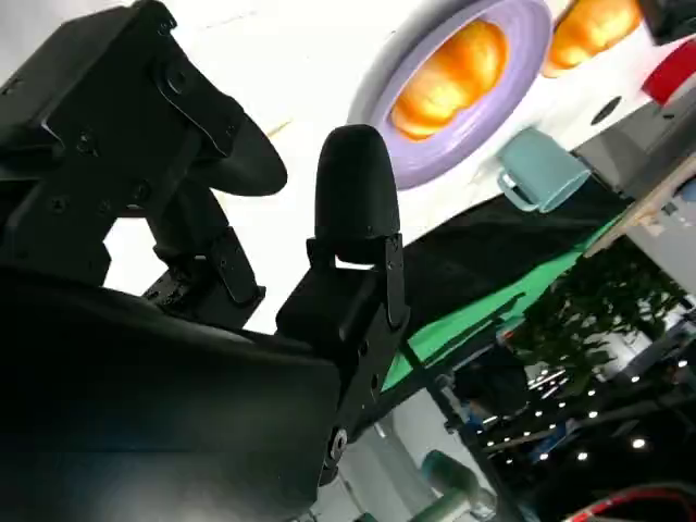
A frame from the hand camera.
- extra camera distance the spot at pixel (559, 461) compared to the spot at pixel (504, 84): 15 ft.
- extra camera distance the spot at pixel (692, 235) compared to the spot at pixel (532, 193): 4 ft.
- extra camera distance the spot at pixel (519, 431) compared to the spot at pixel (472, 141): 16 ft.
- range the spot at pixel (532, 193) to the spot at pixel (519, 431): 18 ft.
- spatial distance the spot at pixel (472, 141) to the spot at pixel (401, 455): 5 ft.
- measured distance the spot at pixel (692, 235) to the spot at pixel (559, 461): 14 ft.
